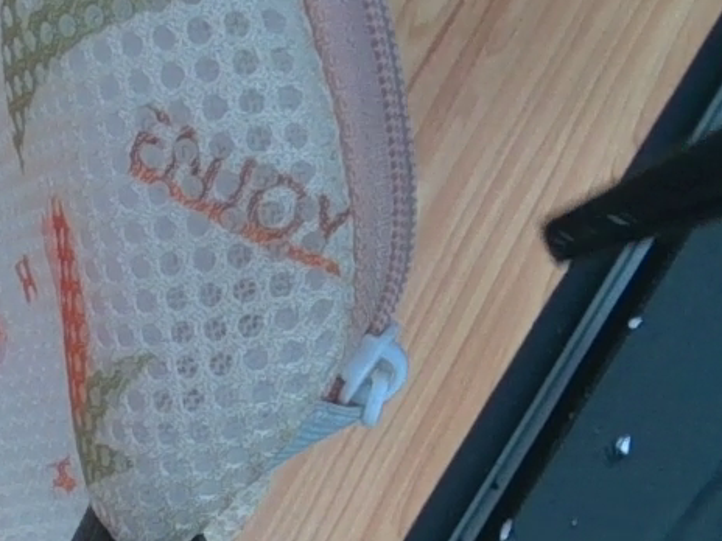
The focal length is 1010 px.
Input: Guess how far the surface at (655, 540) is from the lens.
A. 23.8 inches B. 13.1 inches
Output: B
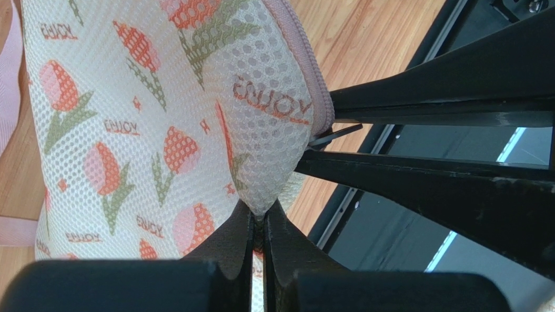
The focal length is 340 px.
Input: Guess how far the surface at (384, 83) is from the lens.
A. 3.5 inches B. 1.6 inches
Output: A
